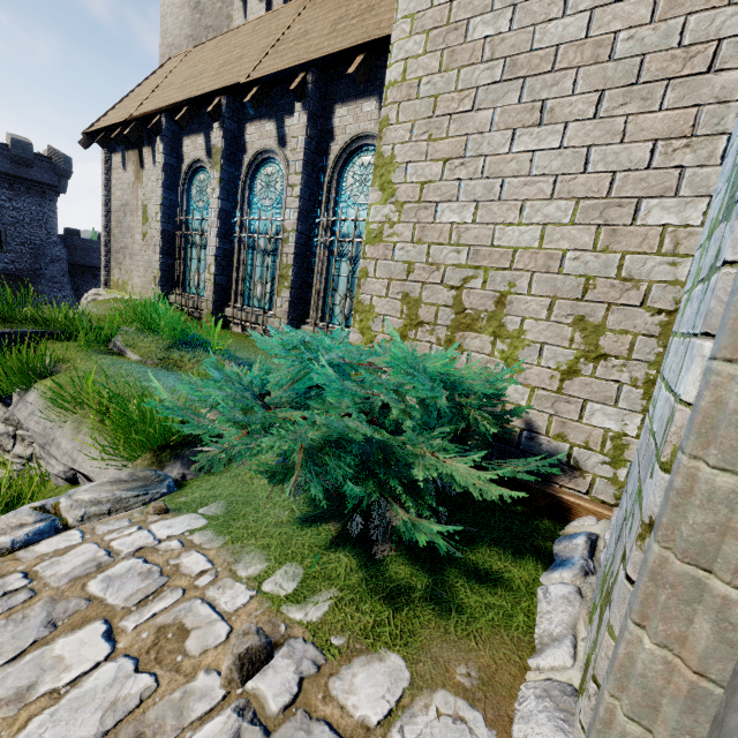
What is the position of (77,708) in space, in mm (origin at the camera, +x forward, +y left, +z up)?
(1419, 1120, -1306)

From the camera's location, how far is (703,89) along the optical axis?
2.42m

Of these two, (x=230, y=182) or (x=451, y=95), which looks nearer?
(x=451, y=95)

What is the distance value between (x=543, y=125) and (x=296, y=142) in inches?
254

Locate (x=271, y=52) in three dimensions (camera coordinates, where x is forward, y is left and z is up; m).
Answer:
(8.85, 2.34, 7.59)

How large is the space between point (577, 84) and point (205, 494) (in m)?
4.45

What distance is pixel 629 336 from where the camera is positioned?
2.75 meters

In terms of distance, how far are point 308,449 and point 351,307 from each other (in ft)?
20.3

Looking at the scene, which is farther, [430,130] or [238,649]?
[430,130]

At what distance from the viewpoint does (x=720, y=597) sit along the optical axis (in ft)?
2.08

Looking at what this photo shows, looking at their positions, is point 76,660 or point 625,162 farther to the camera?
point 625,162

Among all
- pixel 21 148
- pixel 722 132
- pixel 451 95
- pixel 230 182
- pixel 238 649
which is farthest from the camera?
pixel 21 148

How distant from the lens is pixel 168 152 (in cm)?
1112

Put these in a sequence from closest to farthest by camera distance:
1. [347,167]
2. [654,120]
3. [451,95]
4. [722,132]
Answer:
[722,132] < [654,120] < [451,95] < [347,167]

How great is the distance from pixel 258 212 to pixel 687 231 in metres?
8.57

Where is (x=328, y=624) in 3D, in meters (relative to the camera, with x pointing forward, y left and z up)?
(1.82, 0.20, -1.26)

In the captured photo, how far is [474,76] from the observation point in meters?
3.24

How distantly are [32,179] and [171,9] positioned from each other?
79.0 ft

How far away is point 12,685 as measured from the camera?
1.51 metres

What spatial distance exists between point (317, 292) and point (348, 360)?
5427 millimetres

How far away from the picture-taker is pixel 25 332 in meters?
6.50

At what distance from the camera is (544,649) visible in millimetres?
1732

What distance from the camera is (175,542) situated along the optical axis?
8.02ft
